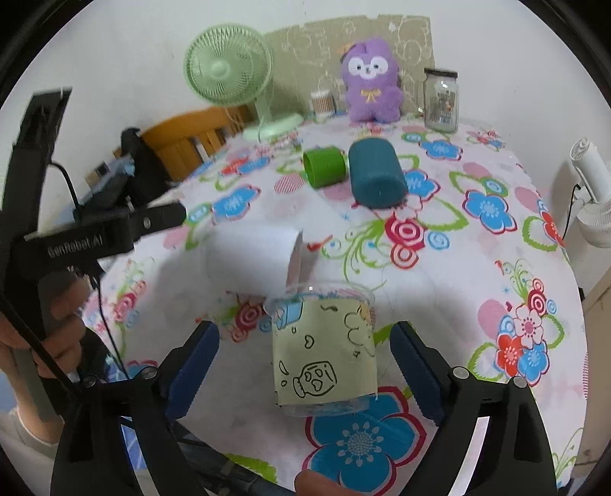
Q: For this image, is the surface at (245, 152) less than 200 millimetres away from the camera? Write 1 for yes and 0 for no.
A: 0
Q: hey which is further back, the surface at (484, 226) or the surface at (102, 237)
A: The surface at (484, 226).
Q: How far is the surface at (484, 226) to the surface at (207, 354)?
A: 294 millimetres.
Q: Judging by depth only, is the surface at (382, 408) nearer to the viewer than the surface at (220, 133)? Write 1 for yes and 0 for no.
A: 1
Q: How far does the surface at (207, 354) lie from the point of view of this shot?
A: 97 millimetres.
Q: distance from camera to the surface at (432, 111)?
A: 361 millimetres.
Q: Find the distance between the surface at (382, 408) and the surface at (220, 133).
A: 891 millimetres.
